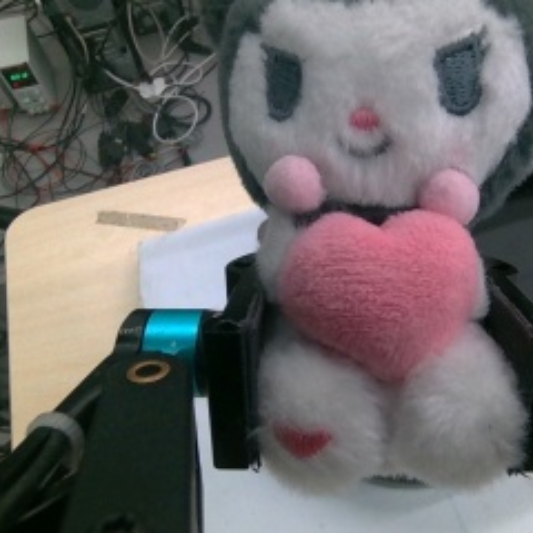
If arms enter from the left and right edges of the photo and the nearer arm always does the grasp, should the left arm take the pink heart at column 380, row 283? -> no
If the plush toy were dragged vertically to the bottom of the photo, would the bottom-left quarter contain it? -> no
